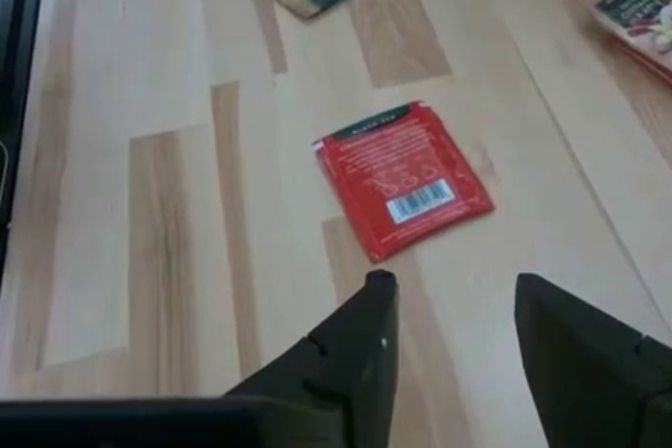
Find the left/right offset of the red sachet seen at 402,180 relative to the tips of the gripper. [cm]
1.5 cm to the left
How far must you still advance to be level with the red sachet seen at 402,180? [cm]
13.4 cm
